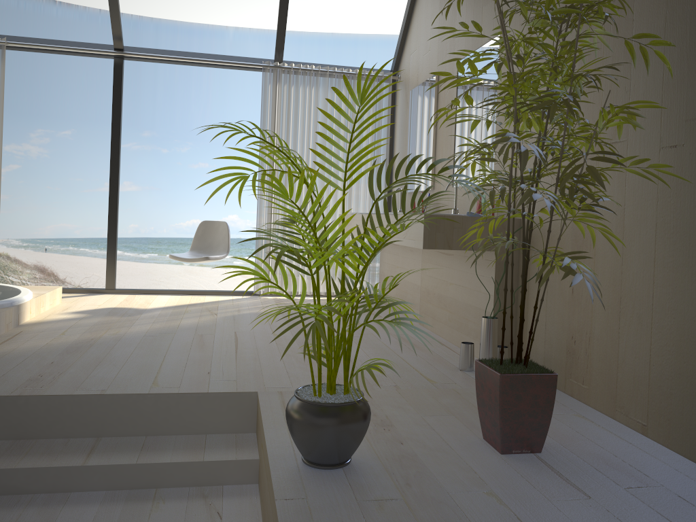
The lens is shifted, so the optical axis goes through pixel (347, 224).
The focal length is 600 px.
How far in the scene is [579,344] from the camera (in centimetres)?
259

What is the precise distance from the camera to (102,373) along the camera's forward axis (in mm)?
2694

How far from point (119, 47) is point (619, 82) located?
4.24 metres

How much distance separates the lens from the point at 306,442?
1.72m

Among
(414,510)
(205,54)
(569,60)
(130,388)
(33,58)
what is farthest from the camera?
(33,58)

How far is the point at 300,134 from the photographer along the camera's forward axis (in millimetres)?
5439

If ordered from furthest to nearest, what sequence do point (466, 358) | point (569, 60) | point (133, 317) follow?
point (133, 317), point (466, 358), point (569, 60)

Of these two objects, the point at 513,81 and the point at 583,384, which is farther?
the point at 583,384

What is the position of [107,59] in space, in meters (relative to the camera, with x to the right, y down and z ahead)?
(-5.84, -4.01, 14.59)

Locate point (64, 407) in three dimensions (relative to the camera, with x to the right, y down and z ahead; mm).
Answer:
(-1114, 716, 2361)

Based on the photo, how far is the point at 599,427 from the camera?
2233 millimetres

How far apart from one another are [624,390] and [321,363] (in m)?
1.21

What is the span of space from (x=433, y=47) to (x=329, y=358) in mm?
3418

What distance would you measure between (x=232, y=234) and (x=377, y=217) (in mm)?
13934

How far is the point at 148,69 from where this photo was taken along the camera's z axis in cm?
1495

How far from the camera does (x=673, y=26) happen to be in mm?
2105

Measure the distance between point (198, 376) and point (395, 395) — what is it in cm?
89

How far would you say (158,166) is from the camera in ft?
49.5

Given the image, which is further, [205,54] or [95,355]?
[205,54]

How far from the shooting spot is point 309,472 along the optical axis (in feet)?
5.70

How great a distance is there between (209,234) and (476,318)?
8.60ft

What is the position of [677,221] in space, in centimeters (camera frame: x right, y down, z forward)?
(112, -1, 205)

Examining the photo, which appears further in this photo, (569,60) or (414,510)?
(569,60)
